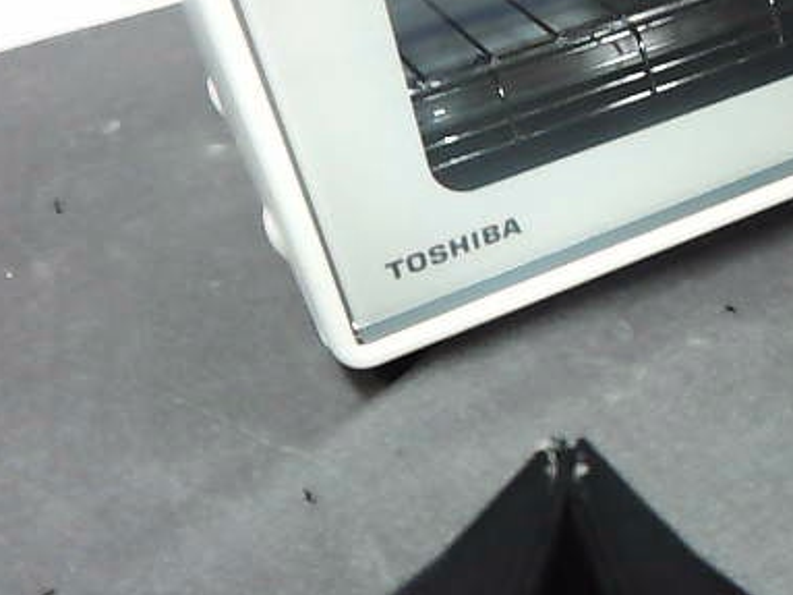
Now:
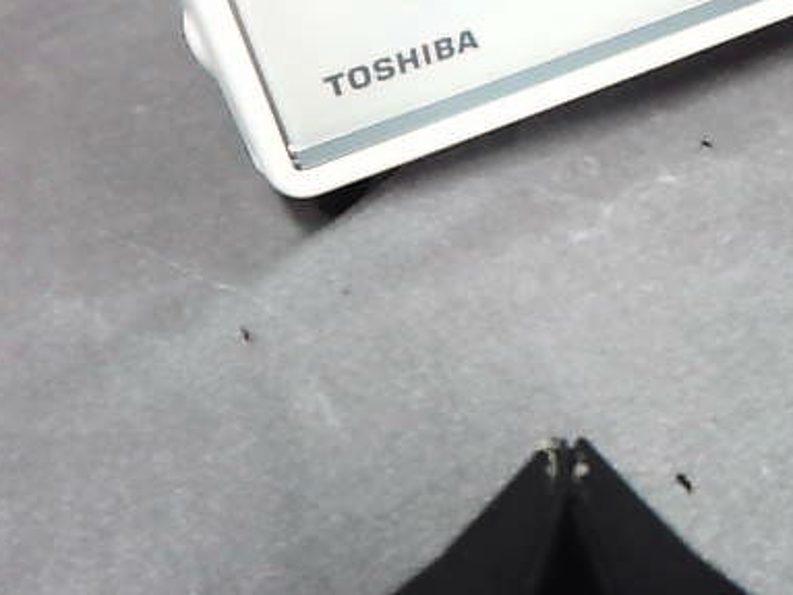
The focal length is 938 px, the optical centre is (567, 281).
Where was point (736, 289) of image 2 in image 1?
[761, 448]
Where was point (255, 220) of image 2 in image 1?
[318, 387]
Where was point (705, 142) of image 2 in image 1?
[729, 307]
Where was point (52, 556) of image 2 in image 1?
out of view
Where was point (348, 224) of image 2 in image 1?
[402, 390]
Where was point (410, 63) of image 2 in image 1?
[461, 248]
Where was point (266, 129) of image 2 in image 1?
[332, 308]
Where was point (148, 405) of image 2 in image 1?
[218, 564]
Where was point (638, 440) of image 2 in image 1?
out of view
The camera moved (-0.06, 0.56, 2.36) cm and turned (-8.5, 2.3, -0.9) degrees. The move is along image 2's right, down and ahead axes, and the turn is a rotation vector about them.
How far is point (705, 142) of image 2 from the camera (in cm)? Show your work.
In image 1: (729, 307)
Lens distortion: small
Without the rotation = (729, 307) rotated by (8.5, -2.3, 0.9) degrees = (692, 170)
Shift in y = 170 - 142 = 28 px
Pixels from centre = 170 - 281 = -111 px
Depth = (focal length × move down - pixels from centre × move ahead) / shift = (938 × 0.56 - (-111) × 2.36) / 28 = (525.28 - (-261.96)) / 28 = 787.24 / 28 = 28.1 cm
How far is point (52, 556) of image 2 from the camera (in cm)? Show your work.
In image 1: out of view, so can't triangulate
Estimated depth ≈ 20.6 cm
